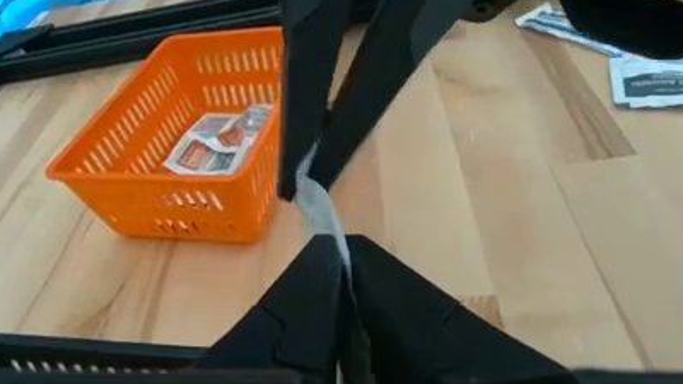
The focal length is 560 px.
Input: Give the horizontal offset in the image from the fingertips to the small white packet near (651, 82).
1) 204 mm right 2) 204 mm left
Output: 1
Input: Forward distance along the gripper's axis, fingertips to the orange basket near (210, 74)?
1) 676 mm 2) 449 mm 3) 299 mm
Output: 3
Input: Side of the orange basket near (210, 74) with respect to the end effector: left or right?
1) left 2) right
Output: 1
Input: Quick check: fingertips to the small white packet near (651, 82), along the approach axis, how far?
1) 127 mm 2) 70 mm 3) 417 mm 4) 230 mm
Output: 4
